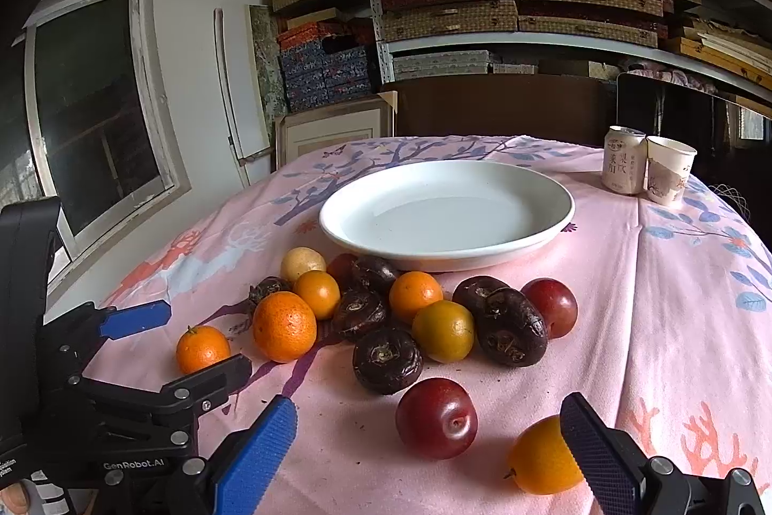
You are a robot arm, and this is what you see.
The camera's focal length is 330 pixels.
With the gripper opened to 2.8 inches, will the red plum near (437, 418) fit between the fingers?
yes
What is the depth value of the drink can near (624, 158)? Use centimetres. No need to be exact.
Approximately 35 centimetres.
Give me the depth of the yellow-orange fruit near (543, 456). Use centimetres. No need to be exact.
Roughly 12 centimetres.
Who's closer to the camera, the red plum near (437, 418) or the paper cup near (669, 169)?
The red plum sits closer.
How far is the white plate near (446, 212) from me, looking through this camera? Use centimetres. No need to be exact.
Depth: 35 centimetres.
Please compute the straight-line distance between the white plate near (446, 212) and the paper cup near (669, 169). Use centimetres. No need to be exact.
Looks like 30 centimetres.
